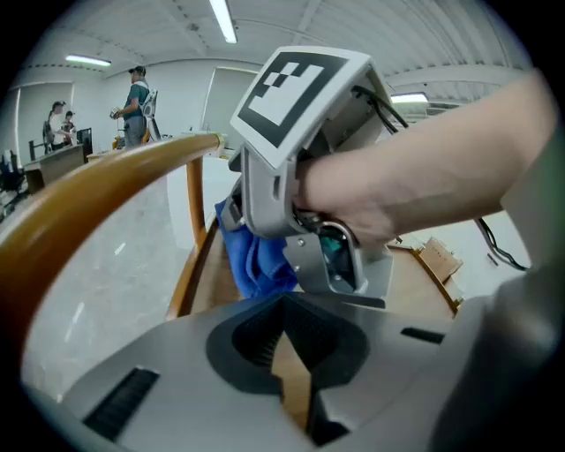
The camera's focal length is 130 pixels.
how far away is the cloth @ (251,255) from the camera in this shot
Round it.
I'd say 13 cm.

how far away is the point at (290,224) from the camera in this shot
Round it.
I'd say 8 cm.

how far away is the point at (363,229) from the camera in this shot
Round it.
I'd say 8 cm.

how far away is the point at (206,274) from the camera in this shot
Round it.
I'd say 15 cm.

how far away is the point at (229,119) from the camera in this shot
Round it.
I'd say 270 cm.

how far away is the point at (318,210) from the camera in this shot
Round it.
I'd say 9 cm.

